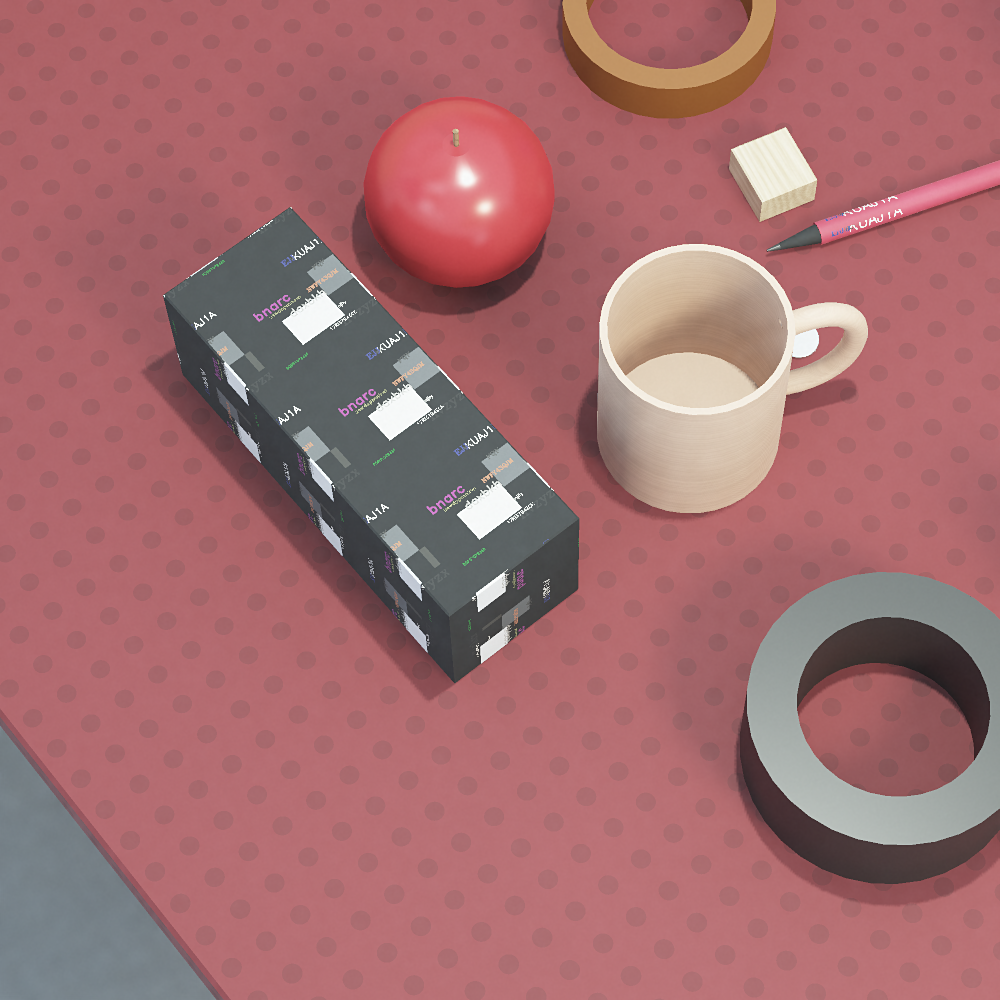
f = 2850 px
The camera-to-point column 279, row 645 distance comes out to 1190 mm.
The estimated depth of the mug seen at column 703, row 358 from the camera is 1241 mm.
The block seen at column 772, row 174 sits 1264 mm from the camera.
